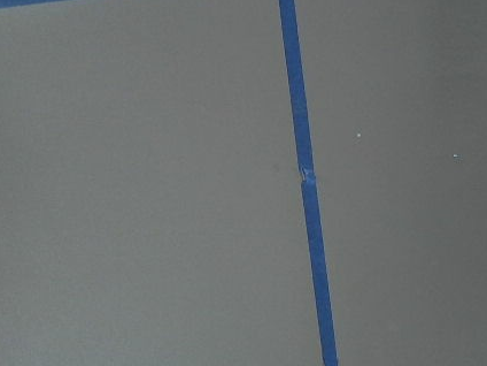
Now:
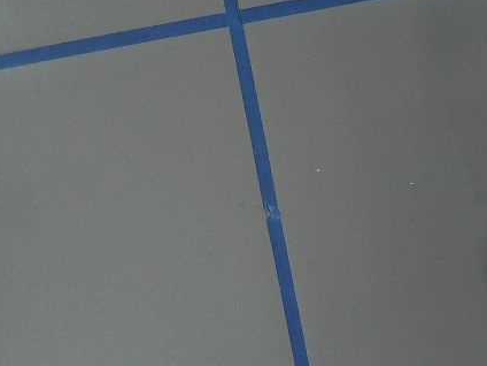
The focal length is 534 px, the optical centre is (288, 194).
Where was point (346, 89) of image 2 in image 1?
[395, 50]
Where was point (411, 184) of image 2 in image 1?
[455, 156]
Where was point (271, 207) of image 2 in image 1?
[307, 171]
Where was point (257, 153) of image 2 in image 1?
[297, 113]
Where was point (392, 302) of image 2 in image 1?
[425, 277]
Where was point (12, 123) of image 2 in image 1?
[40, 63]
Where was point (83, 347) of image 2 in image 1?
[103, 301]
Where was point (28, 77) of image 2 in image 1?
[59, 15]
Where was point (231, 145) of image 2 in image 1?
[269, 102]
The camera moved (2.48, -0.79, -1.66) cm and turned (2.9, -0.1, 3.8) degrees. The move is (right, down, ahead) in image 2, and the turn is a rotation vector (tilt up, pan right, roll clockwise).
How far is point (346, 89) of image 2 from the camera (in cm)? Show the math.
Match in image 1: (395, 50)
Lens distortion: small
Without the rotation = (395, 50) rotated by (-2.9, 0.1, -3.8) degrees = (386, 72)
Parallax in x = 386 - 346 = 40 px
Pixels from centre = 386 - 288 = 98 px
Depth = (focal length × move right - pixels from centre × move ahead) / parallax = (534 × 2.48 - 98 × (-1.66)) / 40 = (1324.32 - (-162.68)) / 40 = 1487 / 40 = 37.2 cm
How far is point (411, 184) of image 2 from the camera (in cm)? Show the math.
Match in image 1: (455, 156)
Lens distortion: small
Without the rotation = (455, 156) rotated by (-2.9, 0.1, -3.8) degrees = (454, 172)
Parallax in x = 454 - 411 = 43 px
Pixels from centre = 454 - 288 = 166 px
Depth = (focal length × move right - pixels from centre × move ahead) / parallax = (534 × 2.48 - 166 × (-1.66)) / 43 = (1324.32 - (-275.56)) / 43 = 1599.88 / 43 = 37.2 cm
